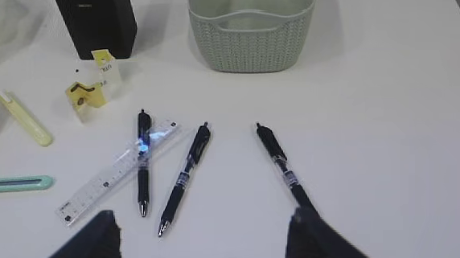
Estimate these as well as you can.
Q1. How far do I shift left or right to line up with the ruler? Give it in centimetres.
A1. 9.5 centimeters to the left.

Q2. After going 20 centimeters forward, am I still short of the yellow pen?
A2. Yes.

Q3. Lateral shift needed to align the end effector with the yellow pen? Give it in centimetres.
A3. 21.2 centimeters to the left.

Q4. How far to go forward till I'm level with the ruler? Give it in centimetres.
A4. 27.6 centimeters.

